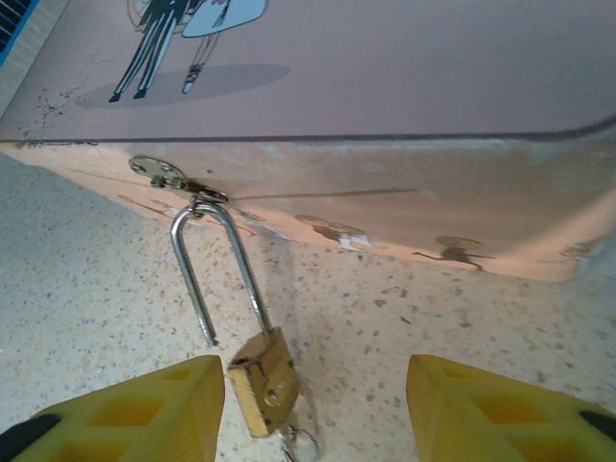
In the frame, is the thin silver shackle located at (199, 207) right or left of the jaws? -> left
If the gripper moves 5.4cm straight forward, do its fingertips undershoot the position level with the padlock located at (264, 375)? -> no
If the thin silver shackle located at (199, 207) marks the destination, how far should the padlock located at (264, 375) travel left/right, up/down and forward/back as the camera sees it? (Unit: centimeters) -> left: 2.3cm, then up: 5.7cm, then forward: 0.3cm
